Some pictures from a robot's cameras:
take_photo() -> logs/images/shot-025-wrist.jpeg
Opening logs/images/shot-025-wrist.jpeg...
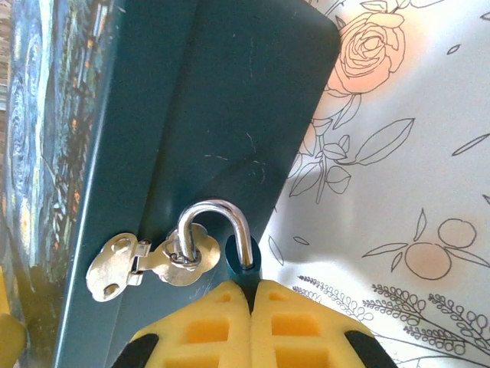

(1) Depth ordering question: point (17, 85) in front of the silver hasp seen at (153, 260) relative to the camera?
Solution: no
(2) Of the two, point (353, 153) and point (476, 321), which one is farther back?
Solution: point (353, 153)
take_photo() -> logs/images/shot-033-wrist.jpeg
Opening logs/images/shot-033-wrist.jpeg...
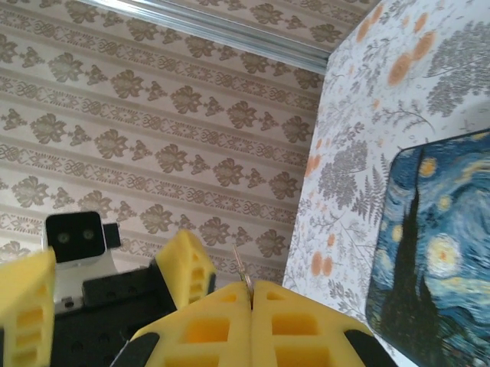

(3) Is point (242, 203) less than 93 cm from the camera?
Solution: yes
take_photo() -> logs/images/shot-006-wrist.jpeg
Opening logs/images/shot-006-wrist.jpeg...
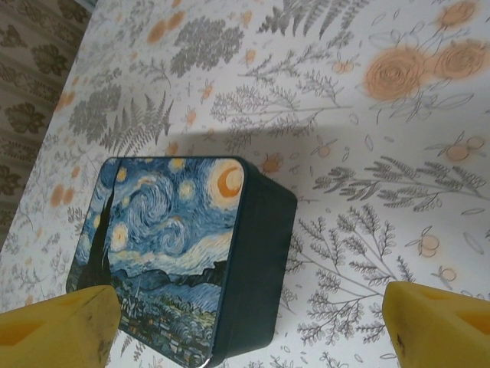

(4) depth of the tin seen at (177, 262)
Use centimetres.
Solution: 19.5
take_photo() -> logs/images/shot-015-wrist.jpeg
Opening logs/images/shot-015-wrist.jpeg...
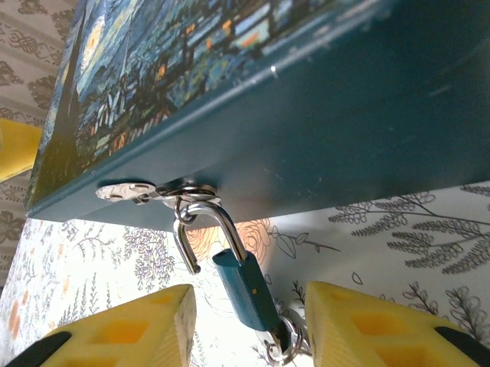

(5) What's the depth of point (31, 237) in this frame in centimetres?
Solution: 46.3
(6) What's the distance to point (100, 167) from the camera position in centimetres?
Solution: 7.1
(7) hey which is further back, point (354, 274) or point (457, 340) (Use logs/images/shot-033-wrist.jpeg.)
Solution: point (354, 274)
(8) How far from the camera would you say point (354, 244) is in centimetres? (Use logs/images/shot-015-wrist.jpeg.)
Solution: 9.9
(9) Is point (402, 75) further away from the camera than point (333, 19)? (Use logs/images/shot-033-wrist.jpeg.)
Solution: no
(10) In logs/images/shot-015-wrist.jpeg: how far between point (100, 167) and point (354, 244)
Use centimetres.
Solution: 8.0
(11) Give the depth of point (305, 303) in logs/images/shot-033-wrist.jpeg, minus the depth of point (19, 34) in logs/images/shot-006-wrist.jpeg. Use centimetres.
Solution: -53.5
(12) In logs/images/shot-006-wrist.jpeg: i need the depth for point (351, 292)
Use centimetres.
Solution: 20.0
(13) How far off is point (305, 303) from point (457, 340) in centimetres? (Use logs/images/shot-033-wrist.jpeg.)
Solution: 11.6
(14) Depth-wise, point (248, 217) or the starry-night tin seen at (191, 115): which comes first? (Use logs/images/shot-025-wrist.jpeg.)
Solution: starry-night tin seen at (191, 115)
